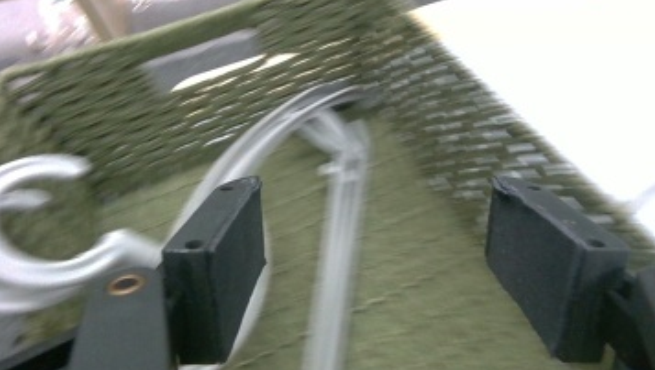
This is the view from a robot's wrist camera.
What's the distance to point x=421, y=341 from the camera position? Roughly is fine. Approximately 24 centimeters.
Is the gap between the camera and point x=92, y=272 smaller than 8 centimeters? No.
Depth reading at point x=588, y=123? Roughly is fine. Approximately 33 centimeters.
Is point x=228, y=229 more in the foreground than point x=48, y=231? Yes.
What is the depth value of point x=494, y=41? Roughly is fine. Approximately 41 centimeters.
